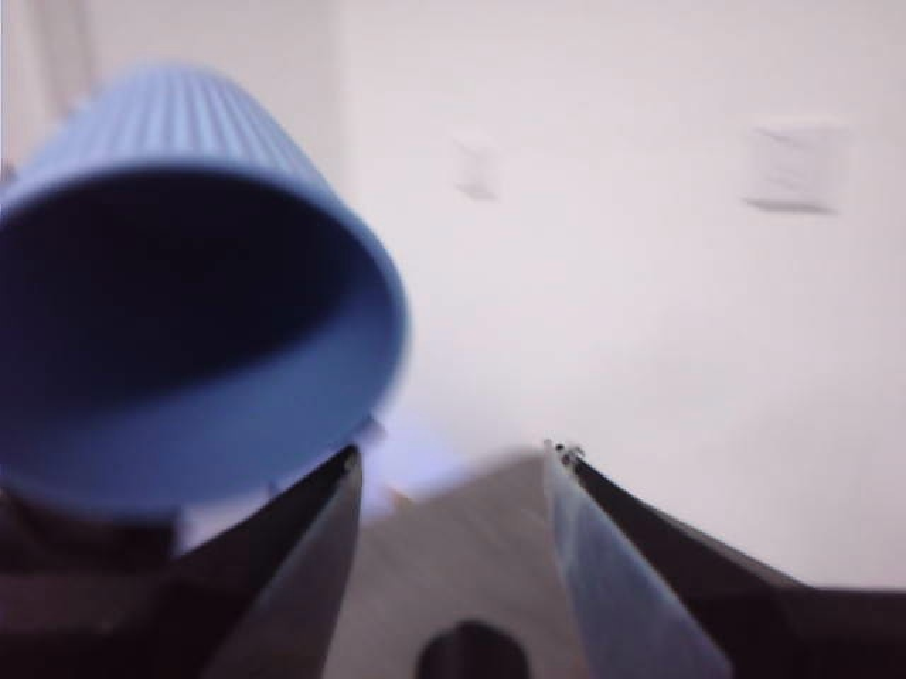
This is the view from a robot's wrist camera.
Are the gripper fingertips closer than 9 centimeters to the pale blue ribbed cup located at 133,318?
no
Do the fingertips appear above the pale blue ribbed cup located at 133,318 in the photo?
no
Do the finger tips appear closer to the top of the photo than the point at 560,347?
no
